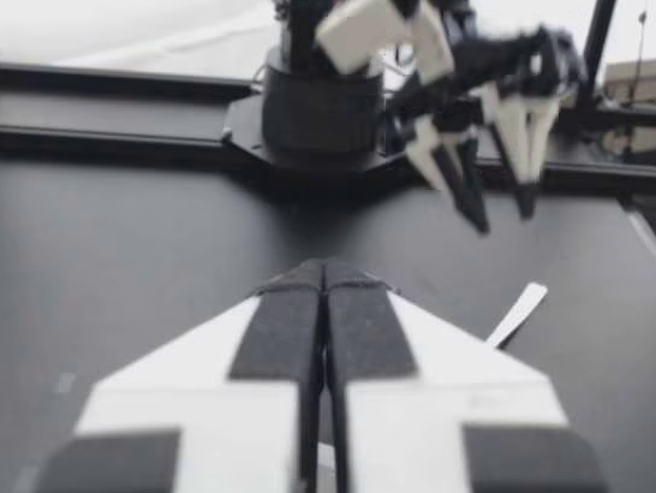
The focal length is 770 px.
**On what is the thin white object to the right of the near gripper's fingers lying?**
On the dark flat surface.

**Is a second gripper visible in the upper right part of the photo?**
Yes, a second gripper is visible there.

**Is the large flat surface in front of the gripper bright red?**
No, the surface is dark grey or black.

**In the actual world, the point at column 592, row 25 is how far from the point at column 638, row 227?**
Just about 28.1 centimetres.

